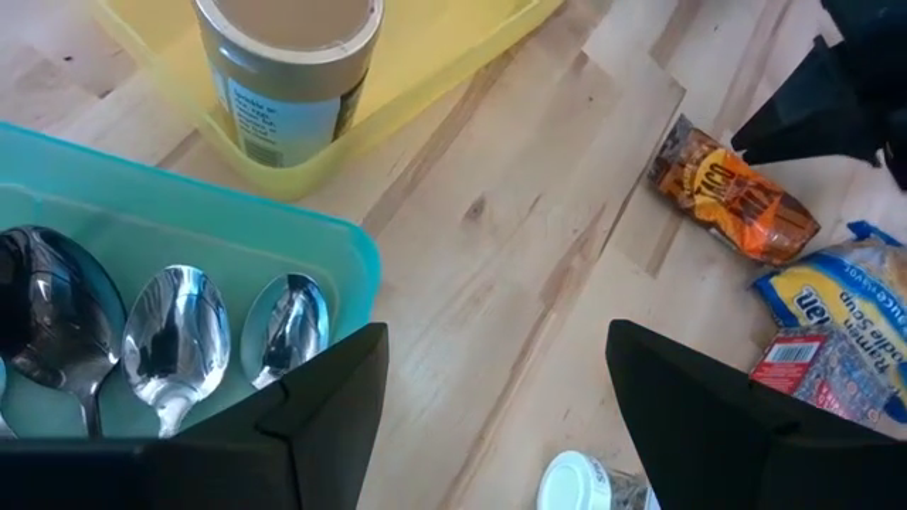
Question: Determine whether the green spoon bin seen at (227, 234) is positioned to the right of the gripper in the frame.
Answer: no

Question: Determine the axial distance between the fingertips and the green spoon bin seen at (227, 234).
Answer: 11.0 centimetres

